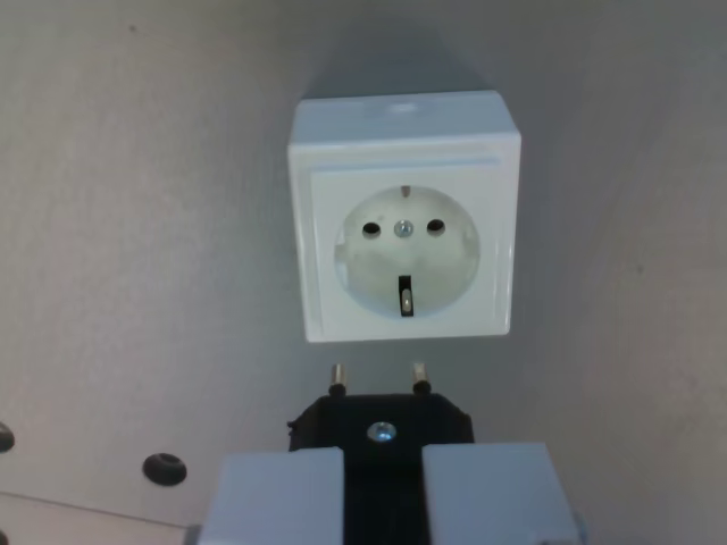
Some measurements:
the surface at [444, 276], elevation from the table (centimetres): 4
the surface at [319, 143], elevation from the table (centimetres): 5
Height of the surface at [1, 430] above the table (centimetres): 0
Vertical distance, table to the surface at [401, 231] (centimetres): 3
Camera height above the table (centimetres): 22
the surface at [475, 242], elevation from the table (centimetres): 5
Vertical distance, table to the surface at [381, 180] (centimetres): 5
